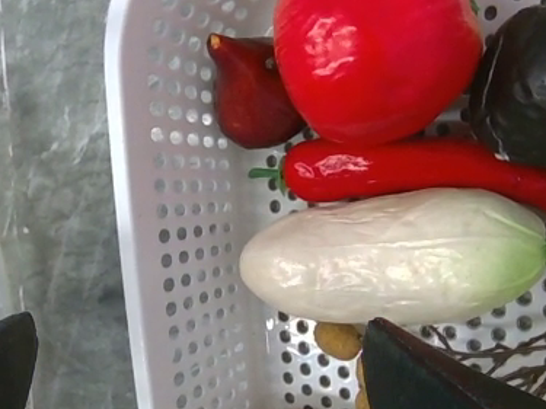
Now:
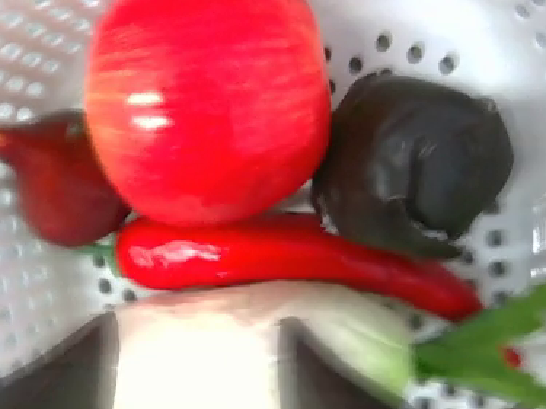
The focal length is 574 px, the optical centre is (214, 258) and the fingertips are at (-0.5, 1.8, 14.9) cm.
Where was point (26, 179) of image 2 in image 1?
[229, 84]
